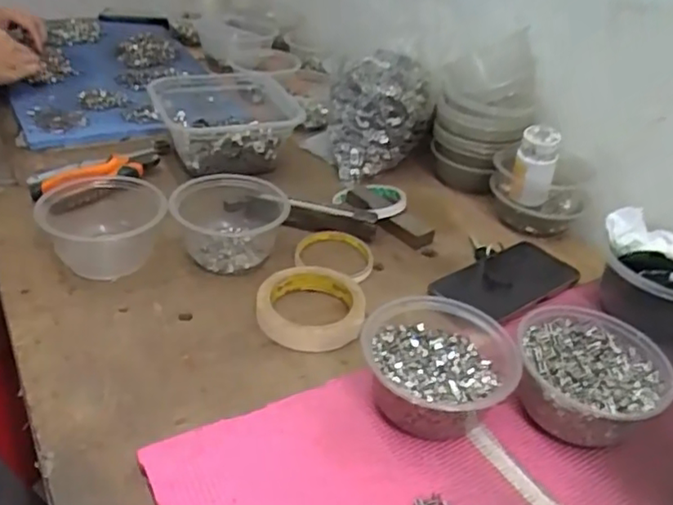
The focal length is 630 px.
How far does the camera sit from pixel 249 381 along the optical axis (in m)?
0.503

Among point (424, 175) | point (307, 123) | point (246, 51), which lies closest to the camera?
point (424, 175)

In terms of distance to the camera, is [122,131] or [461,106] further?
[122,131]

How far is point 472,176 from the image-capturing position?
79.4cm

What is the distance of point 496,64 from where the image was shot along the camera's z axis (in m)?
0.727

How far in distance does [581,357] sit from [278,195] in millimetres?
349

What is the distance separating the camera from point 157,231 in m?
0.638

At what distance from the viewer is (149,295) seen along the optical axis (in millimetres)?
577

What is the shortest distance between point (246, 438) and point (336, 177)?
0.443 meters

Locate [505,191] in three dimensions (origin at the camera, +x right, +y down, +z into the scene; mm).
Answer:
(196, -71, 728)

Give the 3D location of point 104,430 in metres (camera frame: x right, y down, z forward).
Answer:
(-0.168, 0.129, 0.454)

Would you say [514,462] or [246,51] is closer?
[514,462]

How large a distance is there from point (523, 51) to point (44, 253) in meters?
0.549

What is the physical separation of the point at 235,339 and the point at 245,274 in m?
0.089

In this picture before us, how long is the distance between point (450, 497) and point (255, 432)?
0.143m

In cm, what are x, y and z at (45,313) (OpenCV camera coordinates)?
(-25.8, 5.4, 55.4)

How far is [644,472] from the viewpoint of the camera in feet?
1.554

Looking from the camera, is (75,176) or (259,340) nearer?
(259,340)

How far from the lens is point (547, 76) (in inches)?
28.63

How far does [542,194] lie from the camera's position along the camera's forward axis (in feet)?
2.308

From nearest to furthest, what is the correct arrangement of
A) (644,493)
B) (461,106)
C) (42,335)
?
(644,493)
(42,335)
(461,106)

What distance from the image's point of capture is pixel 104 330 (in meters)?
0.541

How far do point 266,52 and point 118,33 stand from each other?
0.391 metres
